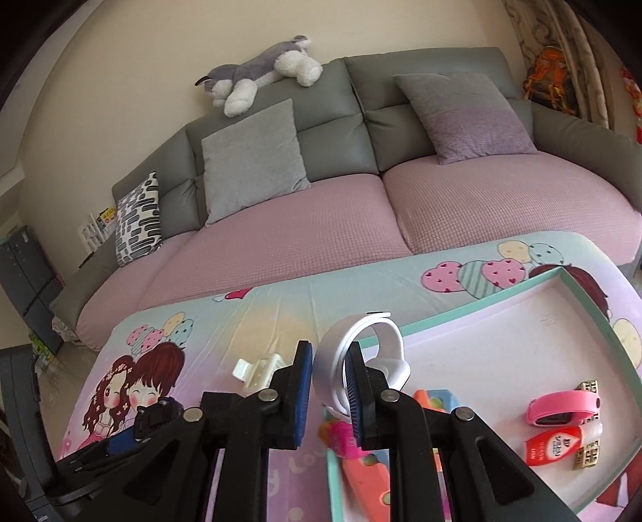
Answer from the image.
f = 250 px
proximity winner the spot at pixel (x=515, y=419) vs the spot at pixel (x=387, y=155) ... the spot at pixel (x=515, y=419)
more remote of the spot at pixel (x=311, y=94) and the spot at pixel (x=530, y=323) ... the spot at pixel (x=311, y=94)
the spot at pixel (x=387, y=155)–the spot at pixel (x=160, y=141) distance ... 127.9 centimetres
